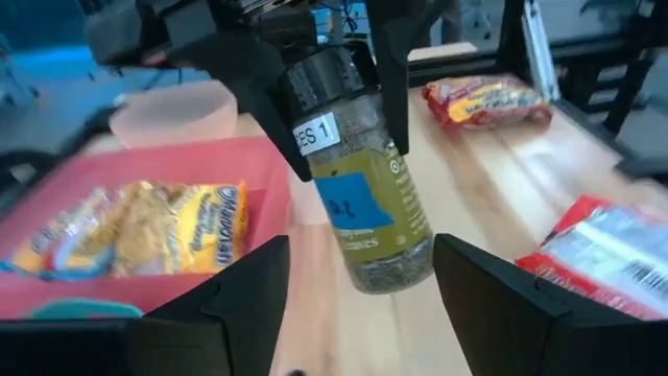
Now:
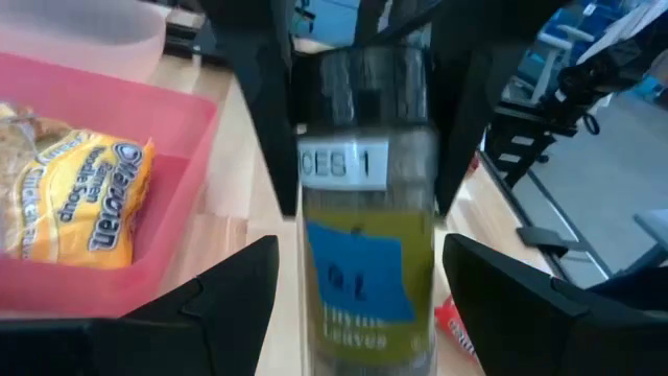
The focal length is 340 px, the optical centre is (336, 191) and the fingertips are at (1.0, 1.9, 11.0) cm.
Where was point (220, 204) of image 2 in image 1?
[305, 216]
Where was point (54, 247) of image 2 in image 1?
[194, 268]
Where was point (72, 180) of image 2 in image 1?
[195, 221]
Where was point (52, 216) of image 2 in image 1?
[188, 248]
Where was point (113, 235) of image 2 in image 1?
[229, 254]
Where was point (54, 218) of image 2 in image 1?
[190, 249]
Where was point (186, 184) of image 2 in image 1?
[268, 206]
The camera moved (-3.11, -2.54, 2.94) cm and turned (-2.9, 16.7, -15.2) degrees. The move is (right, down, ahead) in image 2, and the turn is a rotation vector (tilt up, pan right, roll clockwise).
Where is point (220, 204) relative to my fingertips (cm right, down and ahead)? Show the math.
Match in image 1: (305, 216)
Lens distortion: small
With the camera's turn undone = (305, 216) rotated by (2.9, -16.7, 15.2) degrees = (197, 177)
Disparity in y = 177 - 204 = -27 px
Pixels from centre = 177 - 191 = -14 px
Depth = (focal length * move down - pixels from centre * move ahead) / disparity = (340 * (-2.54) - (-14) * 2.94) / (-27) = (-863.6 - (-41.16)) / (-27) = -822.44 / (-27) = 30.5 cm
Right of the camera = (x - centre x) * depth / focal length = (220 - 336) * 30.5 / 340 = -10.4 cm
Down from the camera = (y - centre y) * depth / focal length = (204 - 191) * 30.5 / 340 = 1.2 cm
Offset = (right, down, depth) - fingertips = (-10.4, 1.2, 30.5) - (1.0, 1.9, 11.0) = (-11.4, -0.7, 19.5) cm
Between the fingers? no
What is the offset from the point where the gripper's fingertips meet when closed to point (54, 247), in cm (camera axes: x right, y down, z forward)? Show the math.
Match in image 1: (194, 268)
Lens distortion: small
With the camera's turn undone = (194, 268) rotated by (2.9, -16.7, 15.2) degrees = (43, 202)
Disparity in y = 202 - 247 = -45 px
Pixels from centre = 202 - 191 = 11 px
Depth = (focal length * move down - pixels from centre * move ahead) / disparity = (340 * (-2.54) - 11 * 2.94) / (-45) = (-863.6 - 32.34) / (-45) = -895.94 / (-45) = 19.9 cm
Right of the camera ≈ -16.7 cm
Down from the camera ≈ 3.3 cm
Offset = (right, down, depth) - fingertips = (-16.7, 3.3, 19.9) - (1.0, 1.9, 11.0) = (-17.7, 1.4, 8.9) cm
Between the fingers? no
